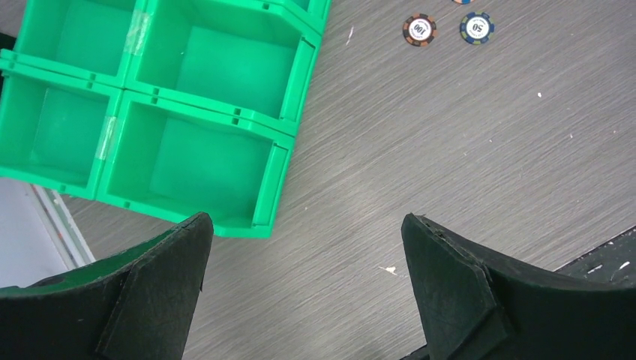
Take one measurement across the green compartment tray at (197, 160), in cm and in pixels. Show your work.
Physical size ~ 18.6 cm
Opposite edges: (109, 146), (281, 190)
Apparent size = sqrt((281 - 109)**2 + (190 - 146)**2) = 178 px
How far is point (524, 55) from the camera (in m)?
0.391
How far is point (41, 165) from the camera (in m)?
0.399
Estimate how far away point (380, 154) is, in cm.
39.9
